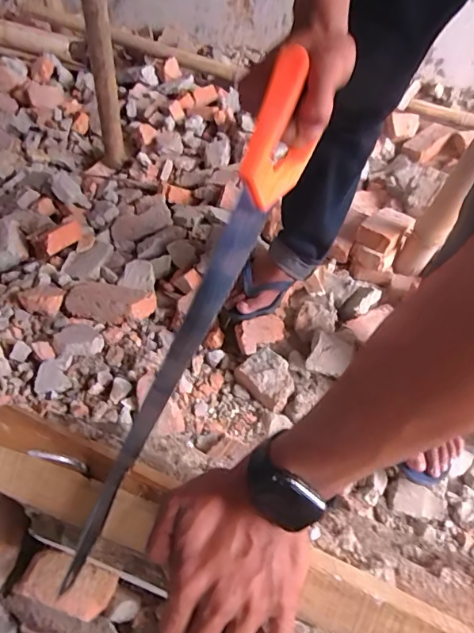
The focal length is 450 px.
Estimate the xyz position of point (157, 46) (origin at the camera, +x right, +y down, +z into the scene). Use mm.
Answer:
(-327, -1108, 1841)

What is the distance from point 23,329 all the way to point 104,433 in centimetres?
49.0

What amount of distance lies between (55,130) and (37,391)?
103.0cm

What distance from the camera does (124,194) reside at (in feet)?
3.99

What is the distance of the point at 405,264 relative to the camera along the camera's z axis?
1.02m

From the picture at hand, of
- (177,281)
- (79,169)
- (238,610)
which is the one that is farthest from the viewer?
(79,169)

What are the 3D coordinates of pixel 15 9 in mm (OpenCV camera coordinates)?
(-943, -1304, 1909)

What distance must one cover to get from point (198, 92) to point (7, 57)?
31.29 inches

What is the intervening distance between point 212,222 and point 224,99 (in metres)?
0.61

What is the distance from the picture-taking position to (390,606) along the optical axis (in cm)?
31.4

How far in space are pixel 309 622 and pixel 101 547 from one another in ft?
0.56

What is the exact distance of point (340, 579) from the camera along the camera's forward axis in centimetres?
32.3

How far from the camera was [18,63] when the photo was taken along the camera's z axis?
165.9cm

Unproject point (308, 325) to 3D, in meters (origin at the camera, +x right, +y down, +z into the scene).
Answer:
(0.139, 0.018, 0.872)

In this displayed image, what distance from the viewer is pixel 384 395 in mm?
252

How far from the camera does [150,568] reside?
1.139 ft

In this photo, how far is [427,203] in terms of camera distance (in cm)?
109.3

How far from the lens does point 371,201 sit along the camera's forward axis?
116.8 centimetres

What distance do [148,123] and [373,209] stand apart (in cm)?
77.5

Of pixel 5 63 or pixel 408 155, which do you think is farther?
pixel 5 63

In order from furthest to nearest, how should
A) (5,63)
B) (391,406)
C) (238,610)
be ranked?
(5,63) > (238,610) > (391,406)

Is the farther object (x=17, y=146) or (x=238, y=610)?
(x=17, y=146)

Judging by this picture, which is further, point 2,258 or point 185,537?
point 2,258
